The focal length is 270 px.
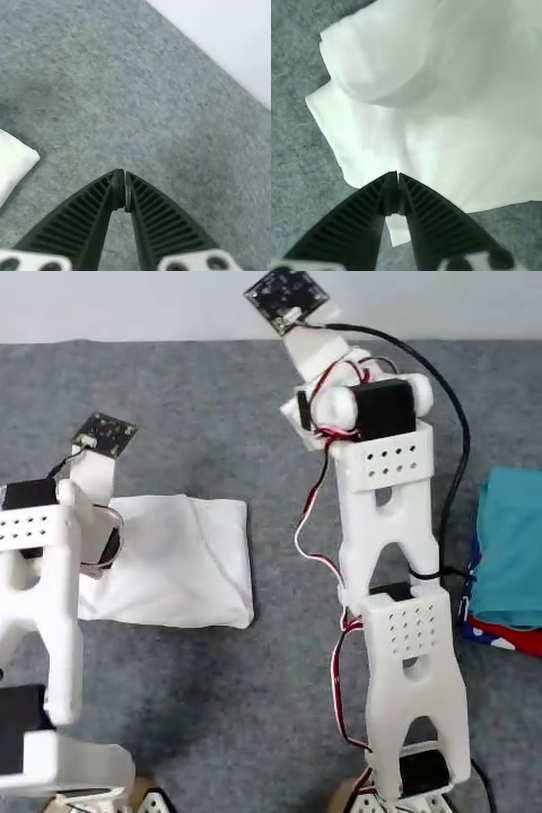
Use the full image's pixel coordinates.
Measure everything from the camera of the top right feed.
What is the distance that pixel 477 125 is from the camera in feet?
0.56

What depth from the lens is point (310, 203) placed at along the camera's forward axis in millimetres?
198

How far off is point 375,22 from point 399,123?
0.204 ft

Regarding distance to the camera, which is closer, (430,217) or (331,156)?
(430,217)

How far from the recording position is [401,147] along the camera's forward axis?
0.18 metres

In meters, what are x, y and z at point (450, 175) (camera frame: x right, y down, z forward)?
(0.029, 0.027, 0.180)

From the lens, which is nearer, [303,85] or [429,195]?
[429,195]

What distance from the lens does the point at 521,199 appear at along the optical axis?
0.18 meters

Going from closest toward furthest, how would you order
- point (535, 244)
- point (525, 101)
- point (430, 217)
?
1. point (430, 217)
2. point (525, 101)
3. point (535, 244)

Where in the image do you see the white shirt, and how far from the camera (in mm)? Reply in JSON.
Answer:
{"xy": [474, 96], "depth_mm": 166}

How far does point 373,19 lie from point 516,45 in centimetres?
8.5

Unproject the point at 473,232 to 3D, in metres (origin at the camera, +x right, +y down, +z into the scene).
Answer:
(0.022, 0.032, 0.089)

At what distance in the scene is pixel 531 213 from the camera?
0.18 m

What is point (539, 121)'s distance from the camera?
167 millimetres

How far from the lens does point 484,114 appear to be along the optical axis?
169 mm

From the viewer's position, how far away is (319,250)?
0.274 feet

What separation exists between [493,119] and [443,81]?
1.57 inches
